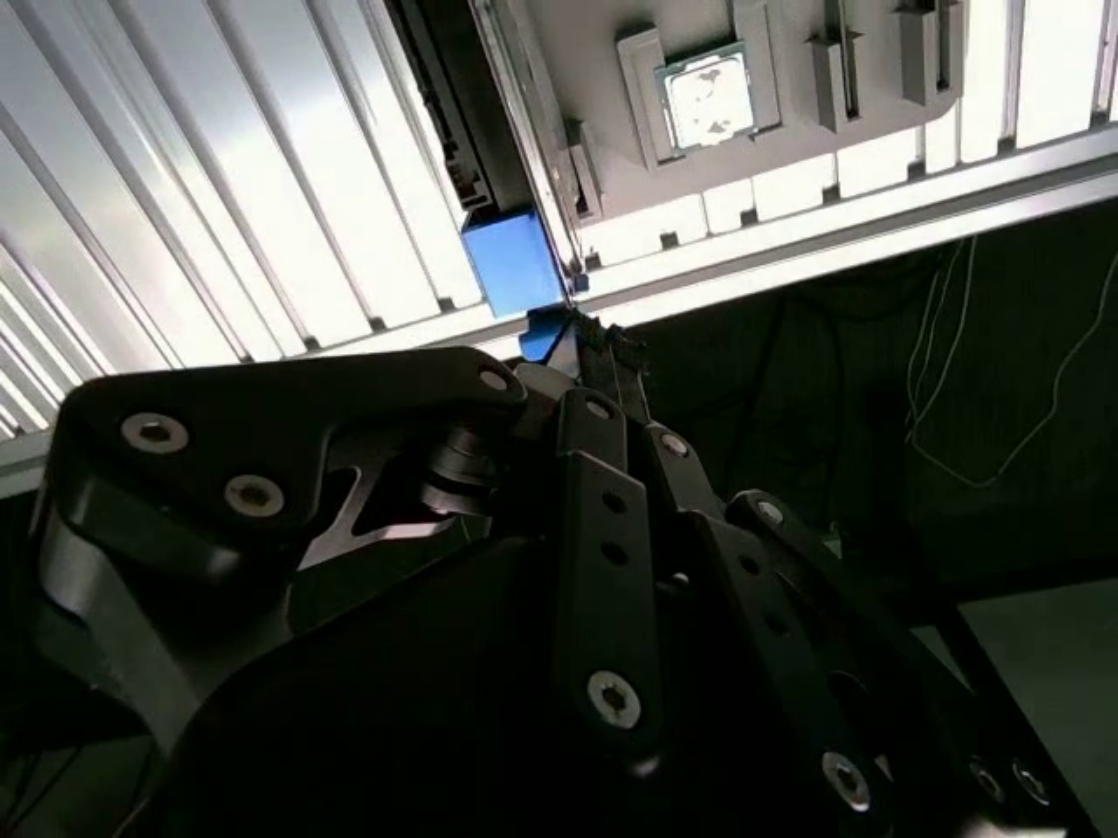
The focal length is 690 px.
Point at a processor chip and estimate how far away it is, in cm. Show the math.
Location: (704, 88)
Edge pixels: (698, 58), (719, 141)
Size in pixels = √((719 − 698)² + (141 − 58)²) = 86 px
Physical size ≈ 3.4 cm
Distance = focal length × physical size / size in pixels = 690 × 3.4 / 86 = 27.3 cm
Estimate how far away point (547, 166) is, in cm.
18.1
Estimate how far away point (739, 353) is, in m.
1.31
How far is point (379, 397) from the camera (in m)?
0.10
